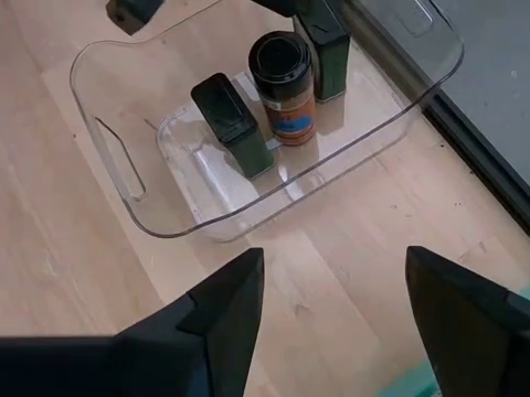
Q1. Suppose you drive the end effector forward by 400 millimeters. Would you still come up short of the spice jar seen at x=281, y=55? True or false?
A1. false

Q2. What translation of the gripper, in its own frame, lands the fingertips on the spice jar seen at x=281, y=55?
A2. left 25 millimeters / up 63 millimeters / forward 170 millimeters

